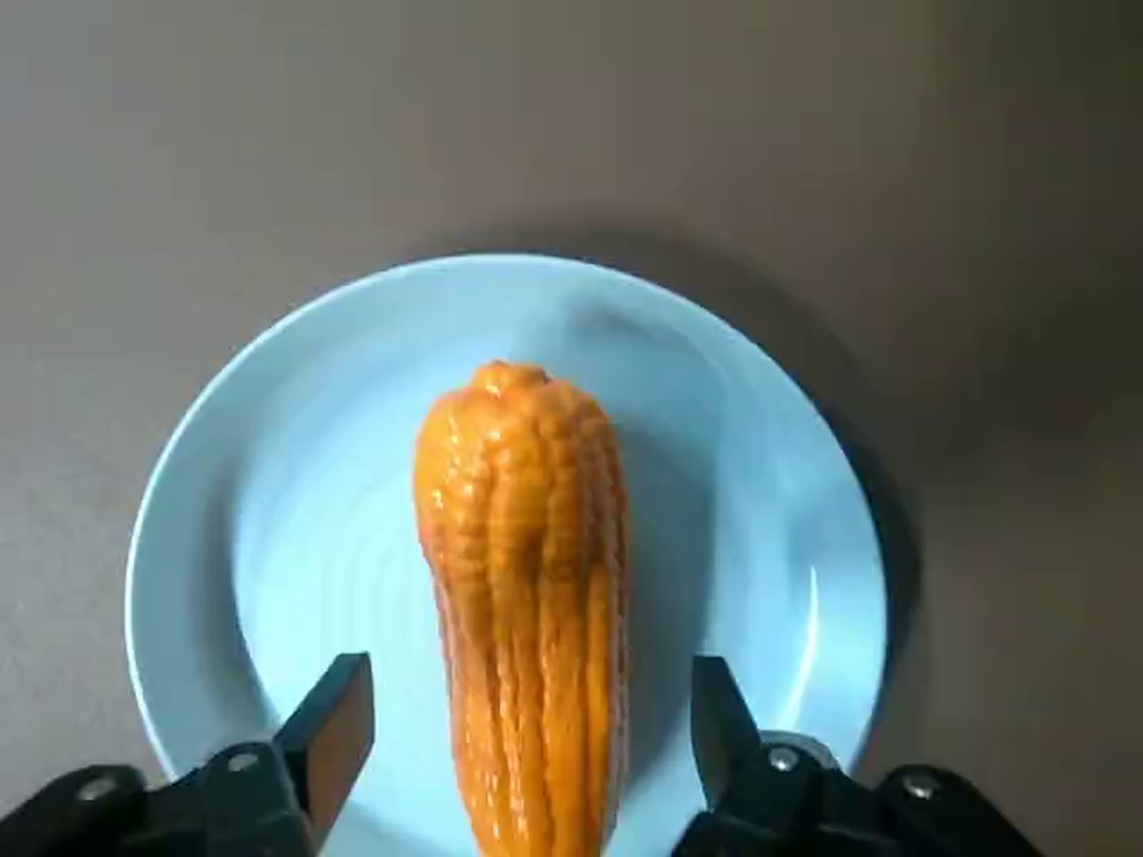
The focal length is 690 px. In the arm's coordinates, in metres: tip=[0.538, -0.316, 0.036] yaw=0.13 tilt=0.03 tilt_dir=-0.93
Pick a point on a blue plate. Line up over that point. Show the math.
Blue plate: pixel (275, 554)
Spot straight below the gripper: (535, 673)
Gap right in the image: about -0.069 m
Gap up in the image: about 0.020 m
Image right, in the arm's axes = (cos(yaw), sin(yaw)) = (cos(0.13), sin(0.13)) = (0.992, 0.130)
Image up, in the arm's axes = (-sin(yaw), cos(yaw)) = (-0.130, 0.992)
Move = gap right * image right + gap up * image up = -0.069 * (0.992, 0.130) + 0.020 * (-0.130, 0.992) = (-0.071, 0.011) m
Target = tip + move = (0.538, -0.316) + (-0.071, 0.011) = (0.467, -0.305) m
Distance to move = sqrt((-0.071)^2 + 0.011^2) = 0.072 m
Lined up before the move (within 0.02 m)? 0.072 >= 0.02, so no
